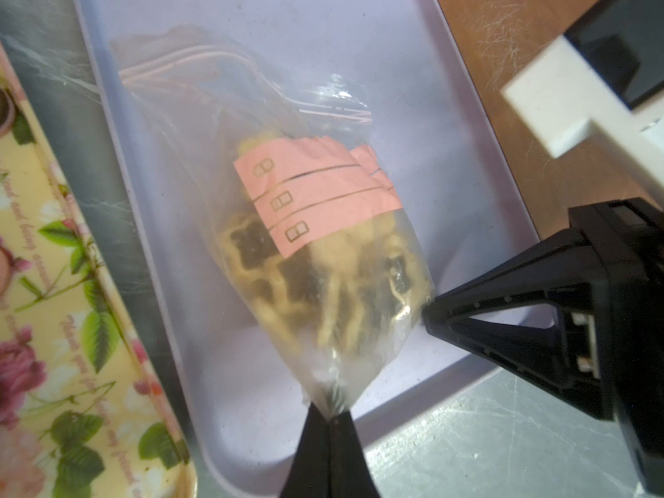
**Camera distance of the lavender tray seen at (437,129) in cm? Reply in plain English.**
Roughly 19cm from the viewpoint.

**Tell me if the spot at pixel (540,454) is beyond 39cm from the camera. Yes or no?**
No

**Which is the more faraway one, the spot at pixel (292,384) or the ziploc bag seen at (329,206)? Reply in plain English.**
The spot at pixel (292,384) lies farther out.

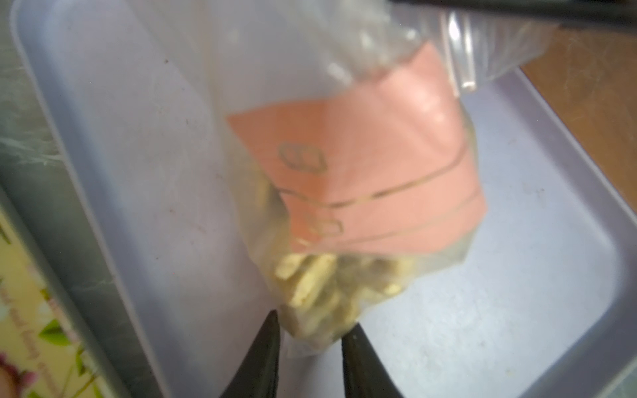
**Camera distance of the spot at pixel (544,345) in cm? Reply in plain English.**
Roughly 11cm from the viewpoint.

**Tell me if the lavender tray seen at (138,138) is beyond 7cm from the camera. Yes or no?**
Yes

